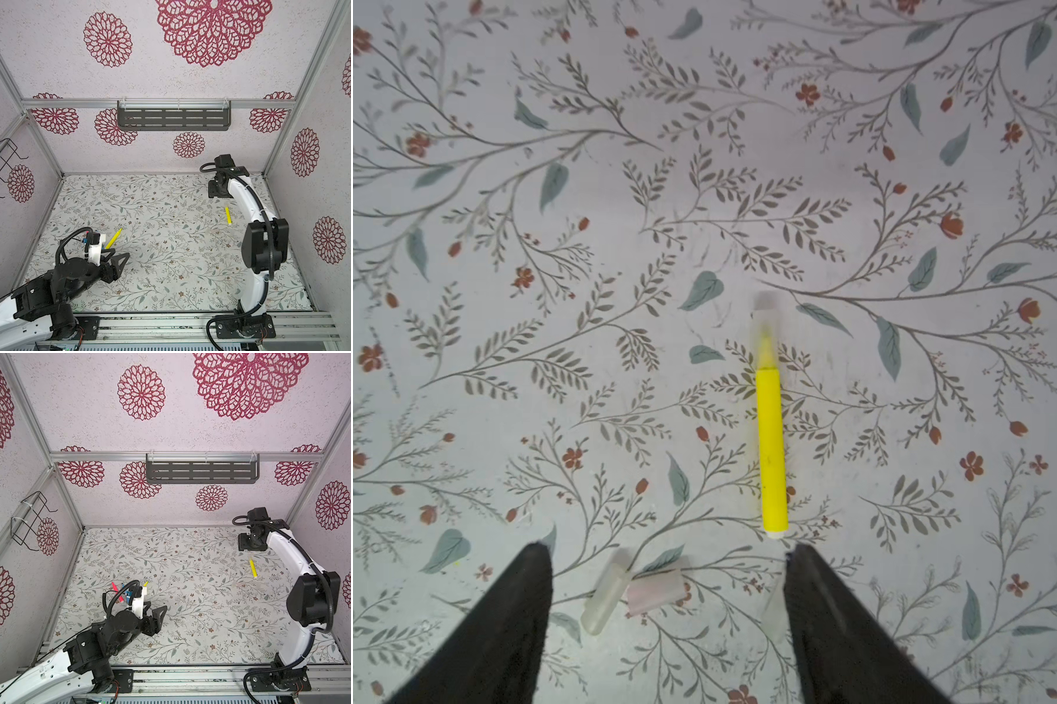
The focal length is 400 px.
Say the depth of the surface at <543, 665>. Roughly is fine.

~10 in

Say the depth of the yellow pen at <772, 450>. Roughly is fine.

~10 in

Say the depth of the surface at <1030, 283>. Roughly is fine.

~11 in

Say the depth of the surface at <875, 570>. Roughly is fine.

~11 in

